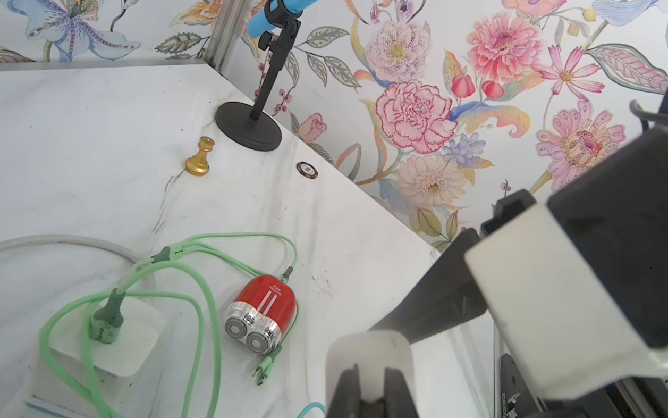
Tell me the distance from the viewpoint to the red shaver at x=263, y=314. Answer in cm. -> approximately 34.9 cm
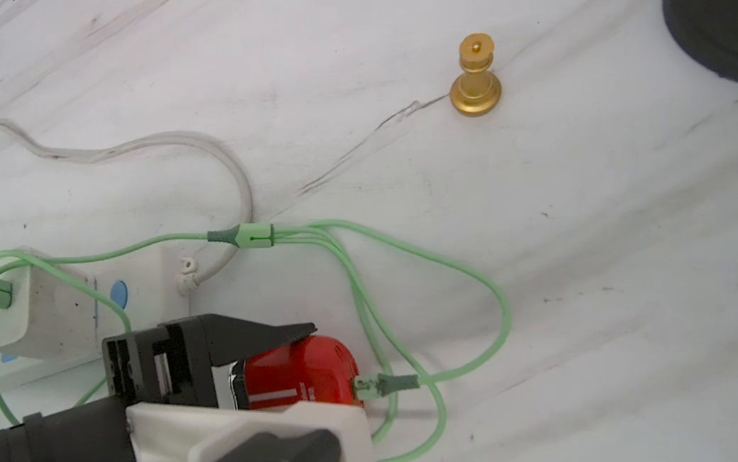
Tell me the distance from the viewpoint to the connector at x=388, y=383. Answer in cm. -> approximately 26.8 cm
